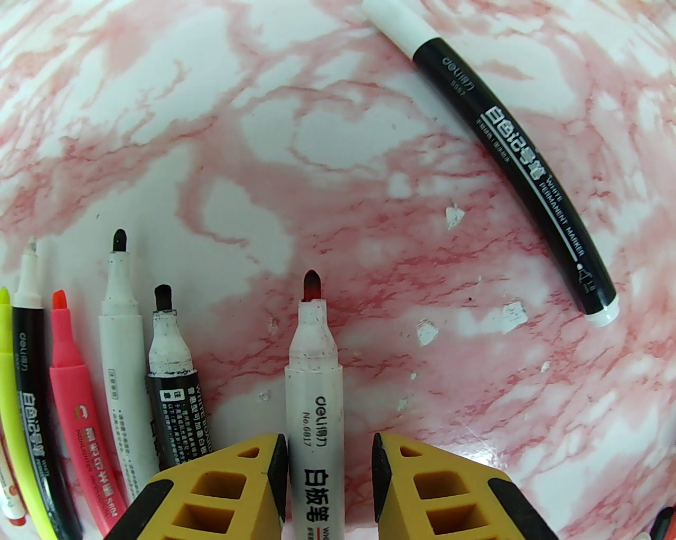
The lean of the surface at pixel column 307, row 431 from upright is 80 deg.
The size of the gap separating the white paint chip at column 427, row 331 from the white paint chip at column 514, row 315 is 0.022 m.
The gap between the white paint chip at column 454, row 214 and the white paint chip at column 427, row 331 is 0.028 m.
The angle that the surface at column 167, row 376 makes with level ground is 17 deg.
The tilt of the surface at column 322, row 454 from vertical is 78 deg.
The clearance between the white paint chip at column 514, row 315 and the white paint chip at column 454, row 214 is 0.030 m.
